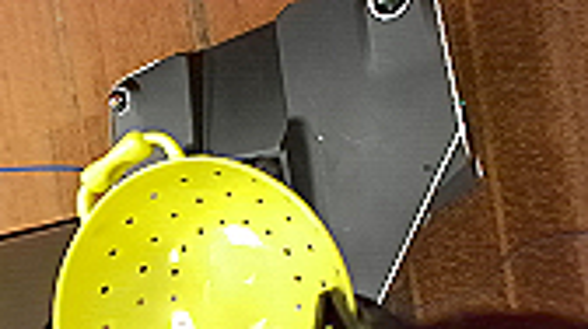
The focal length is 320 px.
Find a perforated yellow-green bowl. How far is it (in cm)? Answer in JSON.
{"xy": [204, 250], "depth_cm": 14.5}
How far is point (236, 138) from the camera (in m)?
0.542
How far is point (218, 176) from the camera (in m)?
0.131
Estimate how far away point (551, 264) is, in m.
0.589
